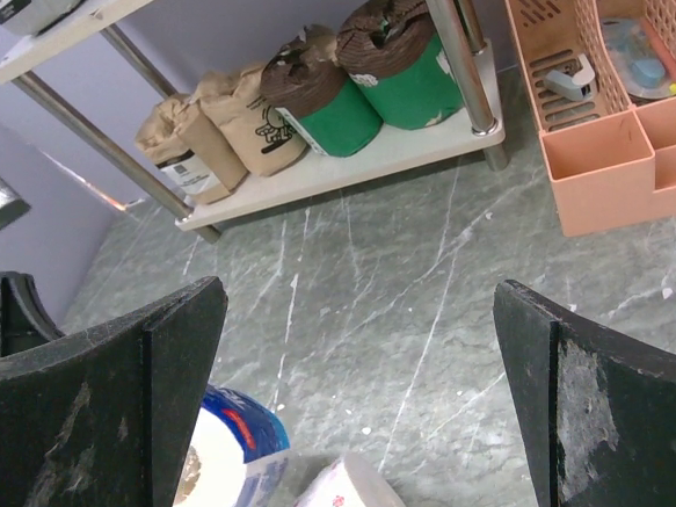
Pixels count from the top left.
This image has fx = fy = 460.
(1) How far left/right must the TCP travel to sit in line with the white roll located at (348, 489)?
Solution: 16 mm left.
